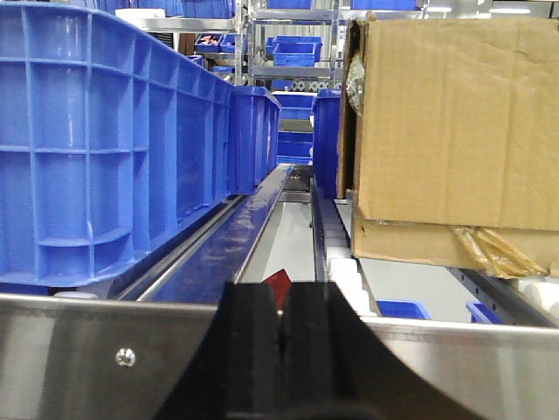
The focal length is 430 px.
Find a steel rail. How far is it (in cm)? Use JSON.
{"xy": [88, 351], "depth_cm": 19.4}
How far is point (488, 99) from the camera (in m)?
0.328
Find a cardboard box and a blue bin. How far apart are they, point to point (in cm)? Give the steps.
Cardboard box: at (454, 122), depth ≈ 33.5 cm
Blue bin: at (88, 131), depth ≈ 25.8 cm
Gap in the image plane ≈ 24.9 cm
Depth gap = 33.5 - 25.8 = 7.7 cm
Straight-line distance = √(gap in the image plane² + depth gap²) = √(24.9² + 7.7²) = 26.1 cm
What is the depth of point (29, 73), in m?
0.243
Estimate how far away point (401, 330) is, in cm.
19.6
